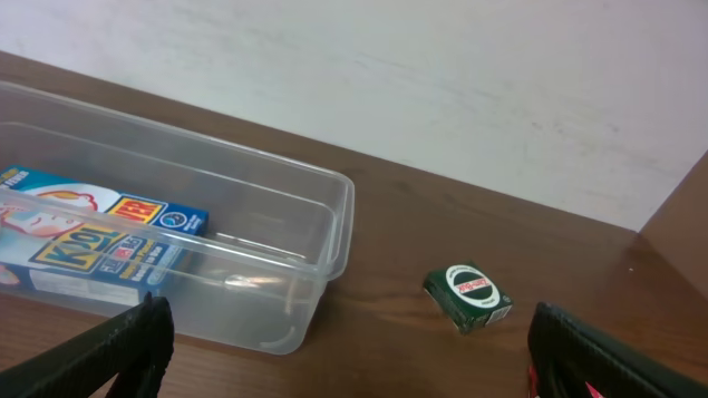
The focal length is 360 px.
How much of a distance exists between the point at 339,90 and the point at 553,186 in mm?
405

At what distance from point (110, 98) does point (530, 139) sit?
0.657 metres

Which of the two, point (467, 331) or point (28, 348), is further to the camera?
point (467, 331)

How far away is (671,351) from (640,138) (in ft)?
1.102

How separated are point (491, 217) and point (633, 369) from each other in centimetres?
51.8

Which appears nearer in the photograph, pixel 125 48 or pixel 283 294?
pixel 283 294

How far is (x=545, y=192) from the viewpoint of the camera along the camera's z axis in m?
0.638

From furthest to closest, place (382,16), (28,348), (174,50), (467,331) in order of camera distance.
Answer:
(174,50), (382,16), (467,331), (28,348)

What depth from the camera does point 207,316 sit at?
246 millimetres

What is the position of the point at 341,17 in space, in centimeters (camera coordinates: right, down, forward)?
(-1.8, -26.3, 51.9)

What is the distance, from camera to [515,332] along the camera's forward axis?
1.177ft

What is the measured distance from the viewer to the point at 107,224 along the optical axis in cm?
20.6

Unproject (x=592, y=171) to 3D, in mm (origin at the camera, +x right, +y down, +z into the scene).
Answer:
(405, -47, 612)

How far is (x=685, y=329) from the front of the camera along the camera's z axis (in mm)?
448

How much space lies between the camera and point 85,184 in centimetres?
30.5

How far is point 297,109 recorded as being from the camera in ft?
1.942

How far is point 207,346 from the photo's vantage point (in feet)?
0.844

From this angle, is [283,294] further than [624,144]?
No

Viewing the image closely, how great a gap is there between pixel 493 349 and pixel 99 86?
656mm

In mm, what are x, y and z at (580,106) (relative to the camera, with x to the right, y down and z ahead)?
(351, -144, 559)

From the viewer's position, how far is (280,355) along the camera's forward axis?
10.54 inches

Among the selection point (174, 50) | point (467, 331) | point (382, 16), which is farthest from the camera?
point (174, 50)

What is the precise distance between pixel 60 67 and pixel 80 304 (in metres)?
0.515
